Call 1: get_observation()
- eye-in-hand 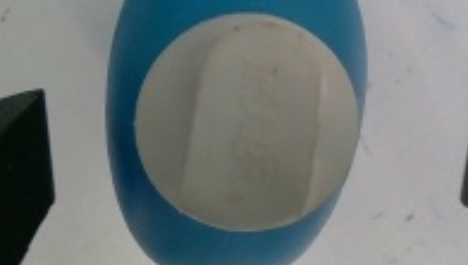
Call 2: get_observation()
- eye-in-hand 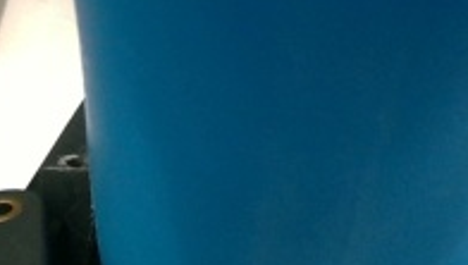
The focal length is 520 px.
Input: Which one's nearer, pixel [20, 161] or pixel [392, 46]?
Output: pixel [392, 46]
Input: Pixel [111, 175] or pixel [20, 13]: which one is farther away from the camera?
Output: pixel [20, 13]
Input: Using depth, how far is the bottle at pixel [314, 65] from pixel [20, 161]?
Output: ~22cm
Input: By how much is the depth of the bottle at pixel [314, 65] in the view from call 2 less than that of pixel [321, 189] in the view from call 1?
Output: 3cm
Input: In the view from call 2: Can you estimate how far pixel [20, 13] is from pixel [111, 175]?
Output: ~30cm
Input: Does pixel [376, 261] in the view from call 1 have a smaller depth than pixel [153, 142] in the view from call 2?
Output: no
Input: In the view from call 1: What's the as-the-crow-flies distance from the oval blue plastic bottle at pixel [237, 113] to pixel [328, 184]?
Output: ~2cm
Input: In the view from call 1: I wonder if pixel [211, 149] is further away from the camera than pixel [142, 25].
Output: no
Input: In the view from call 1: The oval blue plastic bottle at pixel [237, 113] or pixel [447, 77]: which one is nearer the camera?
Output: the oval blue plastic bottle at pixel [237, 113]
